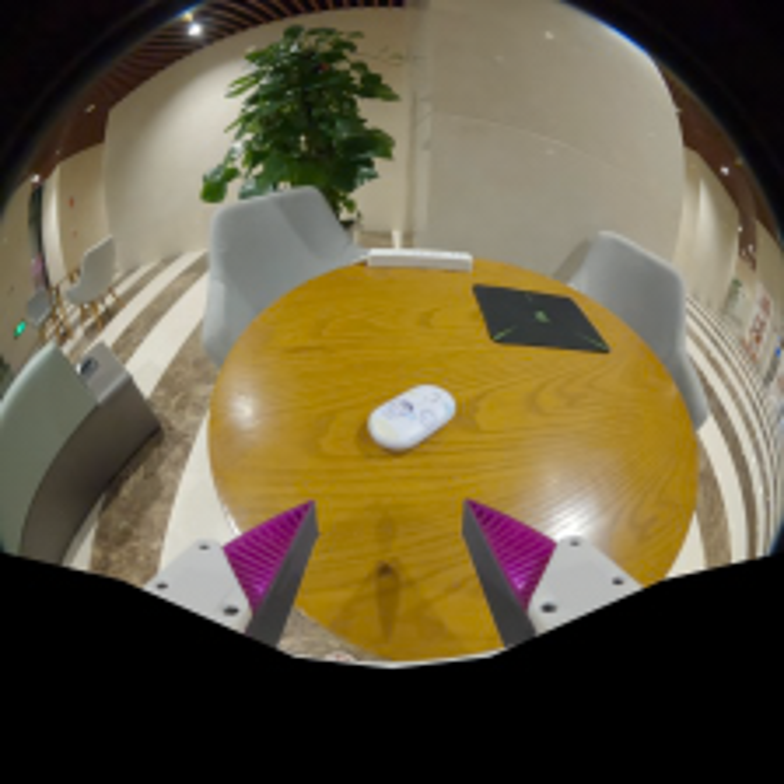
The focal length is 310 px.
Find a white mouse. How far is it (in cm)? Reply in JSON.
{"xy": [400, 421], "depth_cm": 31.4}
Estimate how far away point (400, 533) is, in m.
0.25
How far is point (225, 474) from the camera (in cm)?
28.4
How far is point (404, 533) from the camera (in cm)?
25.2
